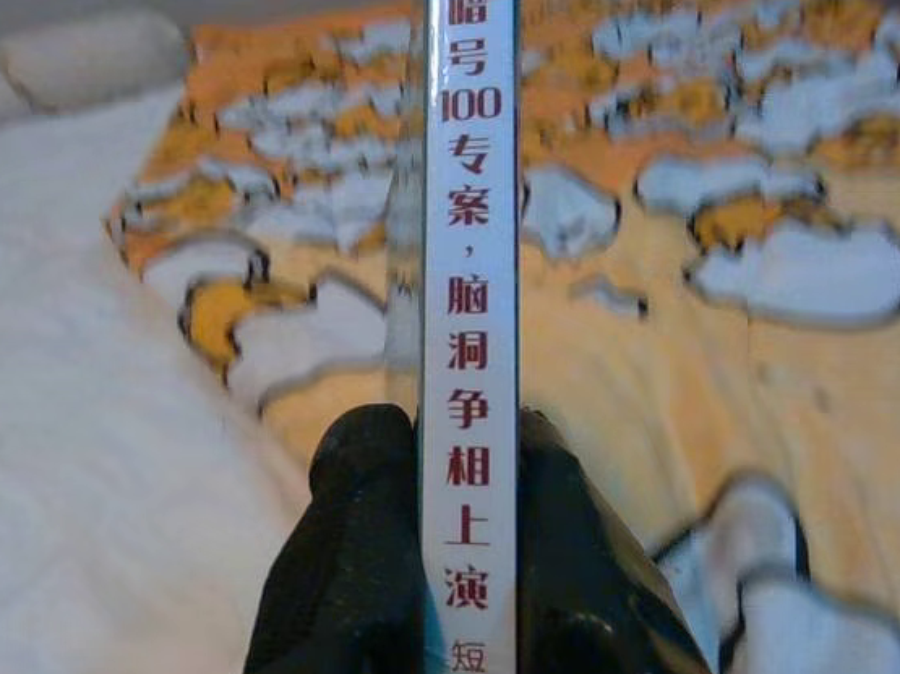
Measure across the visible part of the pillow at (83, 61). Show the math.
Real span ≈ 26.7 cm
Edge pixels: (9, 79), (183, 39)
Span in the image = √((183 - 9)² + (79 - 39)²) = 179 px
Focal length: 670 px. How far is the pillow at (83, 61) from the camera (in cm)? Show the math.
Depth = focal length · real span / span in the image = 670 · 26.7 / 179 = 99.9 cm
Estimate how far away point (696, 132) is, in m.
0.597
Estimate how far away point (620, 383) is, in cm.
32.2
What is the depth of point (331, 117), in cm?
78.2
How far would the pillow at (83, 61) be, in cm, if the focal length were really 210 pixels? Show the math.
Depth = focal length · real span / span in the image = 210 · 26.7 / 179 = 31.3 cm
